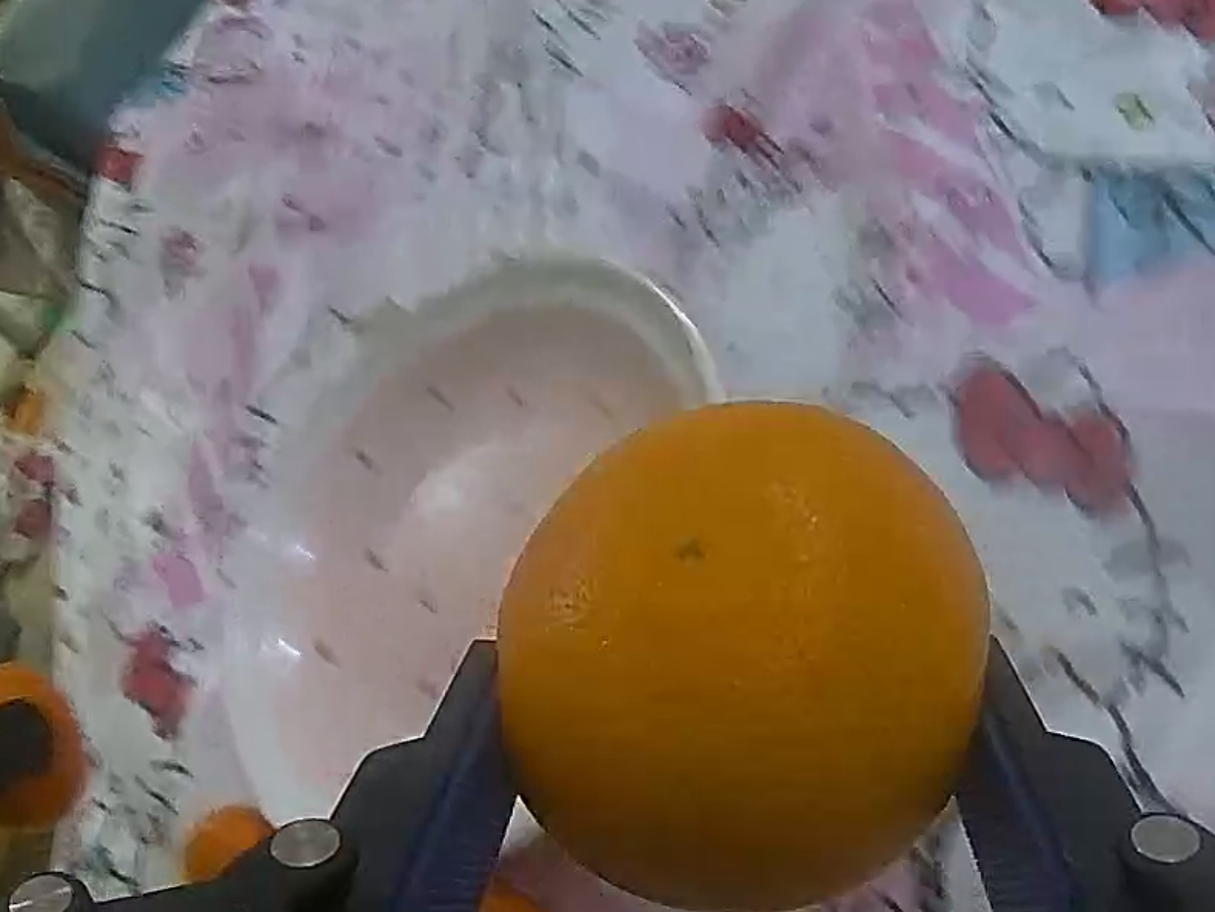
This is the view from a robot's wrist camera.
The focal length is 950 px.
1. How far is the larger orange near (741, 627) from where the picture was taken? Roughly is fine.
9 cm.
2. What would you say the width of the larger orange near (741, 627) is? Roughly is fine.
5 cm.
